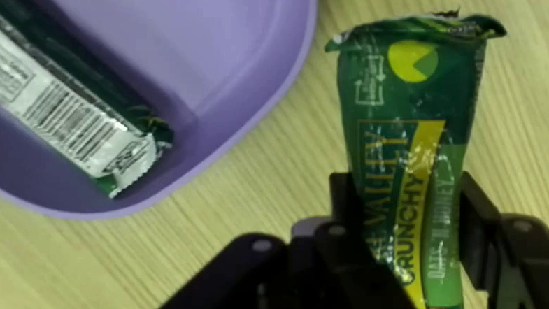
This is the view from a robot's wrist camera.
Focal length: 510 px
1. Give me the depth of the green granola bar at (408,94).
0.137 m.
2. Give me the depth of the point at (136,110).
0.228 m.
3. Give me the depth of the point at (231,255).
0.119 m.
